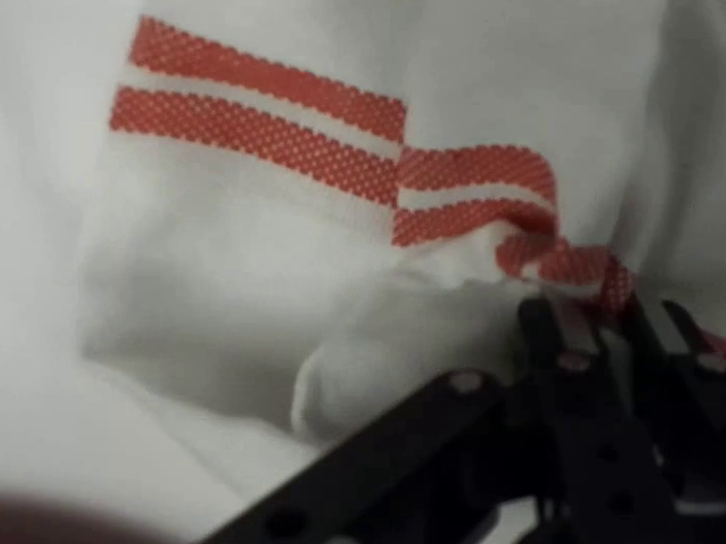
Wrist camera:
When the spot at pixel column 607, row 393 and the red-striped dish towel @ column 507, row 70 are compared by distance to the camera, the closer is the spot at pixel column 607, row 393.
When the spot at pixel column 66, row 215 and the spot at pixel column 318, row 165 are compared by distance to the camera, the closer is the spot at pixel column 318, row 165.
Looking through the camera, the spot at pixel column 633, row 3 is about 14 centimetres away.
The real-world distance between the spot at pixel column 502, row 331 and the red-striped dish towel @ column 507, row 70 is approximately 5 centimetres.
The camera sees the spot at pixel column 138, row 30 at a depth of 15 centimetres.
The real-world distance between the spot at pixel column 633, row 3 and the spot at pixel column 66, row 215 is approximately 13 centimetres.
The range from the camera to the spot at pixel column 502, row 331 is 15 centimetres.
